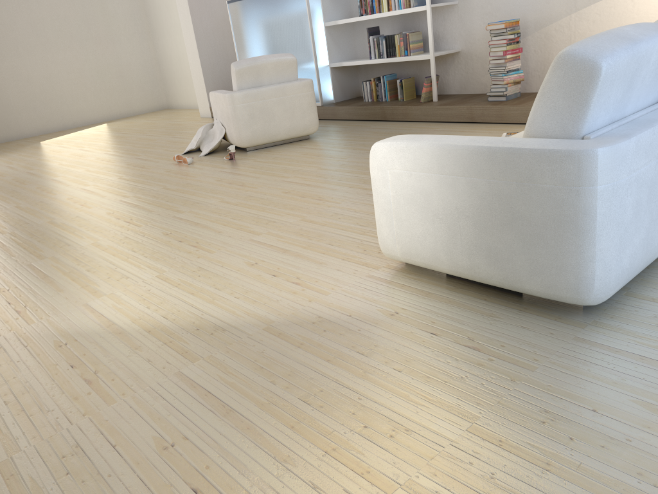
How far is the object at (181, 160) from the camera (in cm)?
550.7
